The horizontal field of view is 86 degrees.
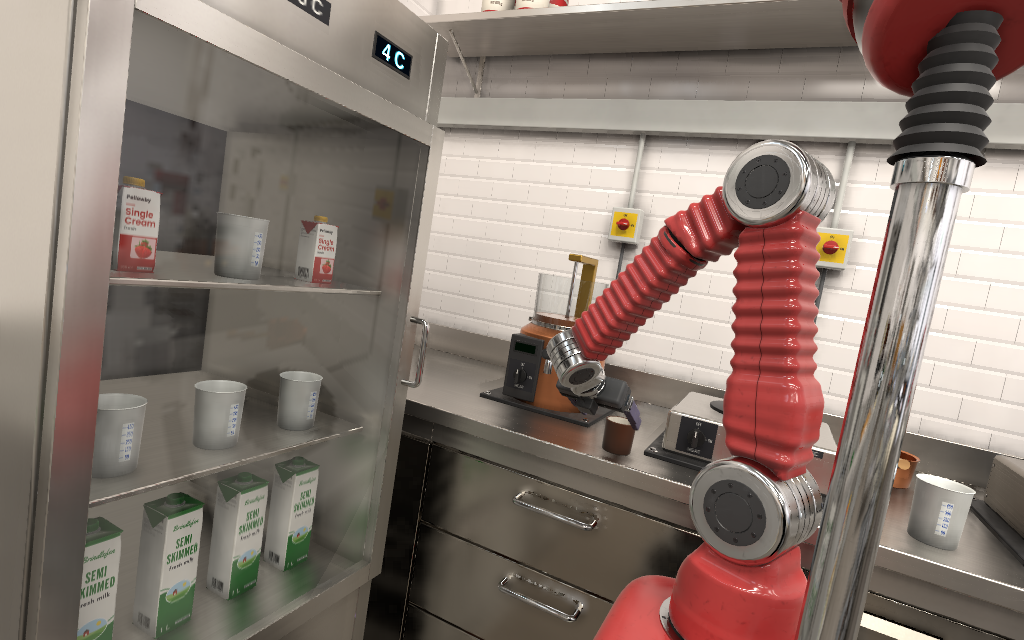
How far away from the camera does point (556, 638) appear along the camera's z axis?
1.225 meters

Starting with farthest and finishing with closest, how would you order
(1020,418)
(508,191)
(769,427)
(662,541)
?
1. (508,191)
2. (1020,418)
3. (662,541)
4. (769,427)

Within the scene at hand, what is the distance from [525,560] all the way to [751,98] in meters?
1.457

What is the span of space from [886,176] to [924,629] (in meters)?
1.130

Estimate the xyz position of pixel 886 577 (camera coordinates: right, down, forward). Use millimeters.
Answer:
(649, 447, 950)

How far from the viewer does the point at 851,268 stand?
60.77 inches

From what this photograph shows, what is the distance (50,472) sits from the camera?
631mm

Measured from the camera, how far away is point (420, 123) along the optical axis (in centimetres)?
109.7

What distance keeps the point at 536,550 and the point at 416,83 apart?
3.412 ft

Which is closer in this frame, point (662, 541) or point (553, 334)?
point (662, 541)

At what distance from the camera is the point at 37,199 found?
0.623m

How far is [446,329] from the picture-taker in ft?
6.969

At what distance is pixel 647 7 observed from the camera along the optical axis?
1510 mm

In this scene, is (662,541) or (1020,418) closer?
(662,541)

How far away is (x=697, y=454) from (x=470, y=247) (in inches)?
47.27

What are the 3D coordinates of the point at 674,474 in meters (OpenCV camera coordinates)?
(0.334, 0.318, 1.127)

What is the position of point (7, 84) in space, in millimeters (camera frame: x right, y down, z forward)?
(-598, -279, 650)

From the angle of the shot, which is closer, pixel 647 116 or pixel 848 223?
pixel 848 223

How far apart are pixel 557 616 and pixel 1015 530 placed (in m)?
0.913

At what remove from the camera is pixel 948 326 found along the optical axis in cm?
144.9

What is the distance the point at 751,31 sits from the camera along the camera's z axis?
5.054ft

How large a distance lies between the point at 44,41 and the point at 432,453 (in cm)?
104.4

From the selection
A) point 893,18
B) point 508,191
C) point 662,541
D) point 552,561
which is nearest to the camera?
point 893,18
